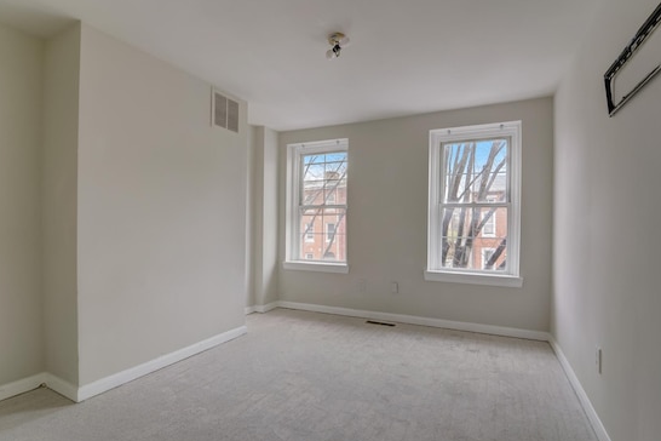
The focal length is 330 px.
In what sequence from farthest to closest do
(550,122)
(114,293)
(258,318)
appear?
(258,318)
(550,122)
(114,293)

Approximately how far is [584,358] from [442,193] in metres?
2.25

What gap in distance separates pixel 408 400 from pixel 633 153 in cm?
187

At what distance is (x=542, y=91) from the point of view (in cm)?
321

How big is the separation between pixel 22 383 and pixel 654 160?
3.81 metres

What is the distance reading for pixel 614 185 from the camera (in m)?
1.64

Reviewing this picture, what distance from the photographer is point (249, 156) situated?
4.52 m

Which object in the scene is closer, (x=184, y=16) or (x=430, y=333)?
(x=184, y=16)

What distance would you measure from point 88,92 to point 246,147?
1.47 meters

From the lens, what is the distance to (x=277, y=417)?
6.53 feet

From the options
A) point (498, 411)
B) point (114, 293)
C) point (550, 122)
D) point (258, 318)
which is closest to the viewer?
point (498, 411)

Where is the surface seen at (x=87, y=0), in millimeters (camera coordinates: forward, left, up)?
(2093, 1441, 1306)

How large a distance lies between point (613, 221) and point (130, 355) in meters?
3.22

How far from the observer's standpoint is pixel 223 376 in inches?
101

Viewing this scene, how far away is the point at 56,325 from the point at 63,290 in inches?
10.9

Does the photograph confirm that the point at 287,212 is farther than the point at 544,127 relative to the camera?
Yes

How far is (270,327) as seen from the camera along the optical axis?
3776 millimetres

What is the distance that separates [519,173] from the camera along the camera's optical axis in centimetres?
350

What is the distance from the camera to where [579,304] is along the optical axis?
2211mm

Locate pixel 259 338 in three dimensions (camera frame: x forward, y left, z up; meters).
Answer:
(3.41, 0.72, -1.22)

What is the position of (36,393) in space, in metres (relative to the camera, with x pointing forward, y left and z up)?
(2.33, 2.01, -1.19)

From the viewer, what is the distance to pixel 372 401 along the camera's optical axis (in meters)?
2.16

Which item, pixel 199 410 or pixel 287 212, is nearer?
pixel 199 410
